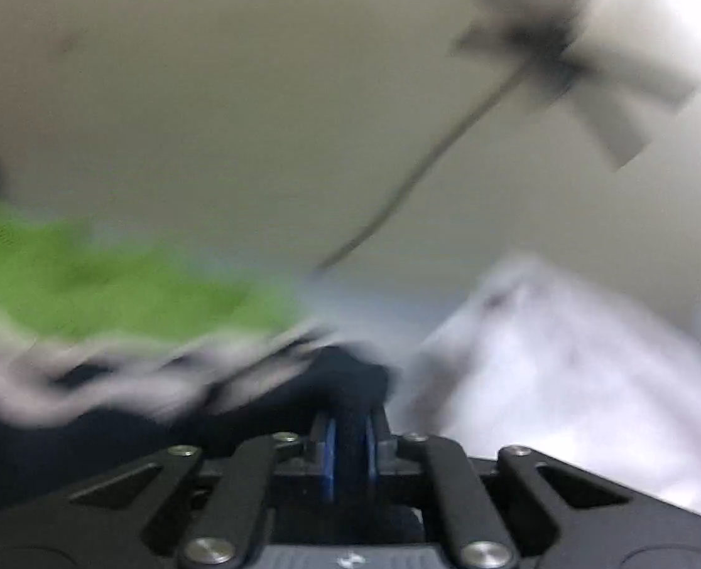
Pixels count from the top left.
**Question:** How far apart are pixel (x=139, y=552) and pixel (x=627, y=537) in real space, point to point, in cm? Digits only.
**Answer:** 7.5

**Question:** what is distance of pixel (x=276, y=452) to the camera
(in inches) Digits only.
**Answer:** 3.6

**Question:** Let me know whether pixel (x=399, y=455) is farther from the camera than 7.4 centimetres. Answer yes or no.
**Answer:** Yes

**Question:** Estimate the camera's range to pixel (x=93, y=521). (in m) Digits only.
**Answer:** 0.060

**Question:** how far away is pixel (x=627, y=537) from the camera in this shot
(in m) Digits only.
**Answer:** 0.056

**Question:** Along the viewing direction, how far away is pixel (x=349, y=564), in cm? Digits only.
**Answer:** 5.6

